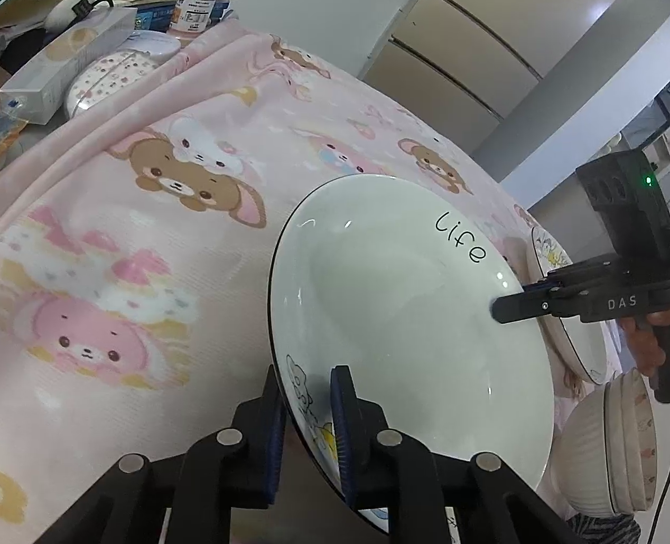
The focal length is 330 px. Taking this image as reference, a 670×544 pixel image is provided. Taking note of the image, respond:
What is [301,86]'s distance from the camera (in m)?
0.275

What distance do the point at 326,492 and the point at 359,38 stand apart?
168.1cm

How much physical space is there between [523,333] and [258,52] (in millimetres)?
340

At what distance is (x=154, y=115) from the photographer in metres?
0.145

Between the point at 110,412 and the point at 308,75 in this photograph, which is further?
the point at 308,75

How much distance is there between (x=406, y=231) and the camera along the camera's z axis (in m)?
0.204

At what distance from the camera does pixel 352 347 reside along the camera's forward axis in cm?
15.3

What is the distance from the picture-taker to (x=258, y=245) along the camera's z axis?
15.7 centimetres

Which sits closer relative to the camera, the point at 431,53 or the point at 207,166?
the point at 207,166

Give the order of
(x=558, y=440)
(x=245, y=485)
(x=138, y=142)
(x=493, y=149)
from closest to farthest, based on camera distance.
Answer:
(x=245, y=485), (x=138, y=142), (x=558, y=440), (x=493, y=149)

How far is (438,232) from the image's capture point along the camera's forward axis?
0.216 meters

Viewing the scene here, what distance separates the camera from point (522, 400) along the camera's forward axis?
0.586 feet

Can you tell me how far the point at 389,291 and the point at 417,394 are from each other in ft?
0.196

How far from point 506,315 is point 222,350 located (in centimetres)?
18.9

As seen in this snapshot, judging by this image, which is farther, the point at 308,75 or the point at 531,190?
the point at 531,190

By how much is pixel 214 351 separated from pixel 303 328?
3.8 centimetres

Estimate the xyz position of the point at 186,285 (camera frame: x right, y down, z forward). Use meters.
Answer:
(-0.062, 0.005, 0.126)

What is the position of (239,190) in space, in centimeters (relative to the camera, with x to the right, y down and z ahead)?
(-5.2, -4.5, 17.0)

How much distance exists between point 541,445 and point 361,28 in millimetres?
1654

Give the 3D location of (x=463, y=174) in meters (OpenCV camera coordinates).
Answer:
(0.159, -0.121, 0.367)

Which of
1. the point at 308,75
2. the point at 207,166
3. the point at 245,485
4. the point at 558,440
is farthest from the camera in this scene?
the point at 308,75

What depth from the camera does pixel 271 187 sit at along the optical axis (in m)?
0.184

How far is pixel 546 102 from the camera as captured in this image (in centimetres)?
115.2
